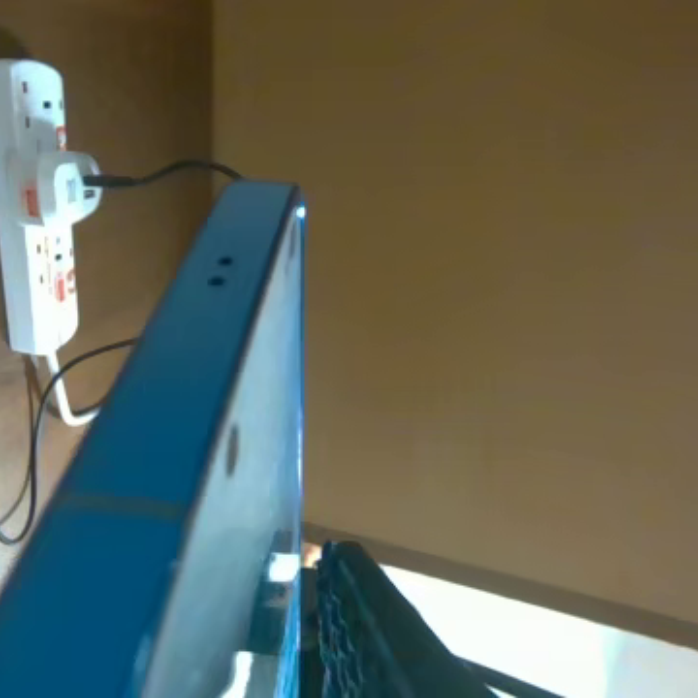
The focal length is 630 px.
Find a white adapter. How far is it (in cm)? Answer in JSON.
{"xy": [43, 196], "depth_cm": 41.0}
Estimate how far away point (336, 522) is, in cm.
94.8
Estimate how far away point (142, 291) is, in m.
0.680
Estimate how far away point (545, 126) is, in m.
0.677
